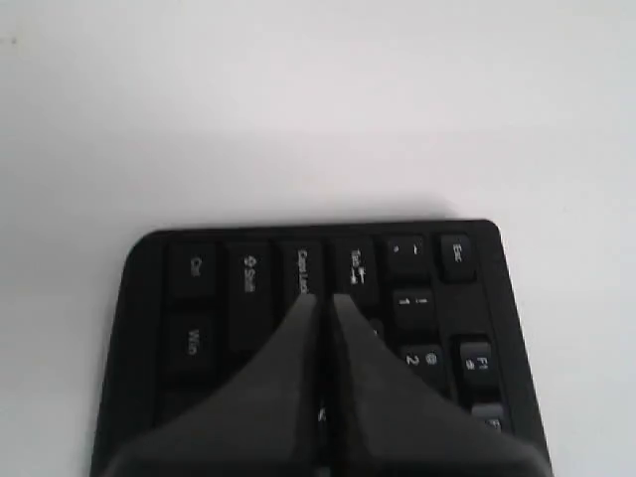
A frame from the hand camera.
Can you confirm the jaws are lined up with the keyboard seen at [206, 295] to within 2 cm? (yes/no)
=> No.
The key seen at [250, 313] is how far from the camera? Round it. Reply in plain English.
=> The camera is separated from the key seen at [250, 313] by 17 cm.
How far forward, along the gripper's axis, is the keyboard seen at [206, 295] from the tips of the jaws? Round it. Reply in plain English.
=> Moving straight along its axis, the tool tip reaches the level of the keyboard seen at [206, 295] after 5 cm.
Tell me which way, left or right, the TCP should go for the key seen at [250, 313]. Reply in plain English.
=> For alignment with the key seen at [250, 313], the direction of travel is left.
